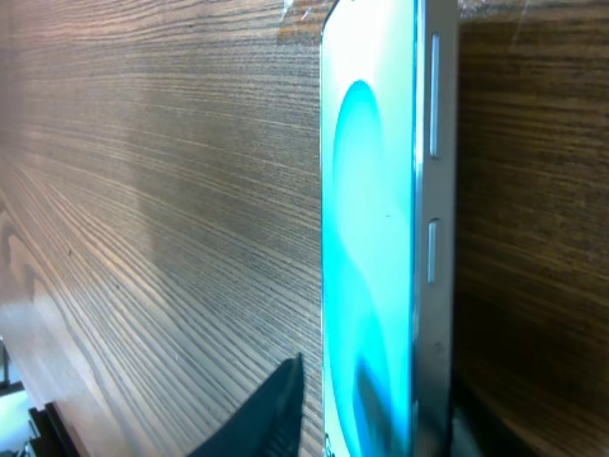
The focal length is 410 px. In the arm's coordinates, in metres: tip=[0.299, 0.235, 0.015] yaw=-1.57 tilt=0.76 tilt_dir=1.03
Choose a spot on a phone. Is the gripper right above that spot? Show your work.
Phone: at (388, 45)
Spot straight below the gripper: (365, 378)
Error right in the picture ≈ 0.013 m
Error up in the picture ≈ 0.069 m
Picture right, in the arm's axes = (cos(yaw), sin(yaw)) = (cos(-1.57), sin(-1.57)) = (0.001, -1.000)
Picture up, in the arm's axes = (-sin(yaw), cos(yaw)) = (1.000, 0.001)
Move = error right · picture right + error up · picture up = 0.013 · (0.001, -1.000) + 0.069 · (1.000, 0.001) = (0.069, -0.013) m
Target = tip + move = (0.299, 0.235) + (0.069, -0.013) = (0.368, 0.222) m
Length of the move = √(0.069² + (-0.013)²) = 0.070 m
Lined up (within 0.02 m)? 0.070 ≥ 0.02, so no
